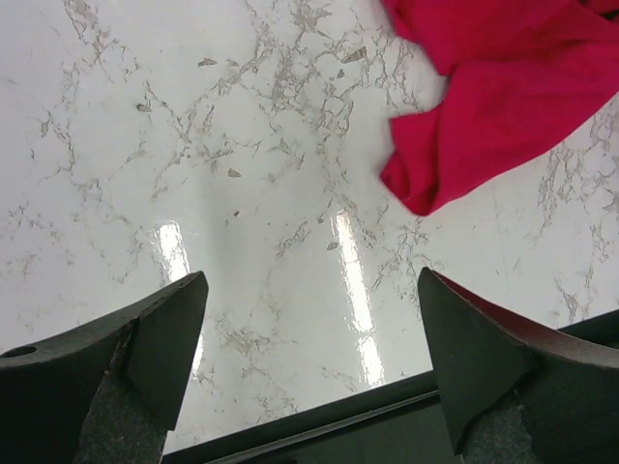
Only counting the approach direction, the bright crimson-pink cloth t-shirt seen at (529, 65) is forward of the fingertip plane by 0.242 metres.
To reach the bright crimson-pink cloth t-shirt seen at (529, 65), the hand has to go right.
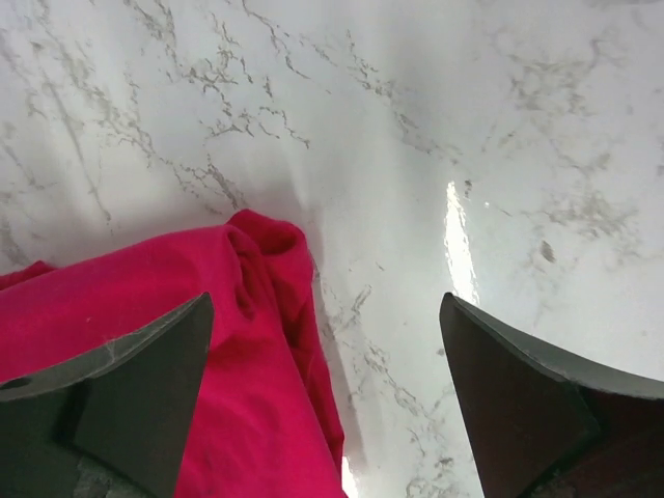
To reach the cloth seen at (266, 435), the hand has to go left.
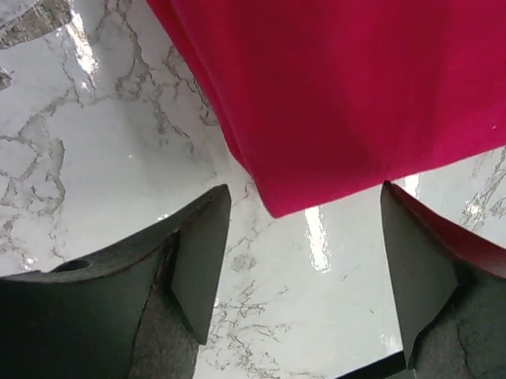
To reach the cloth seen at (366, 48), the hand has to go right.
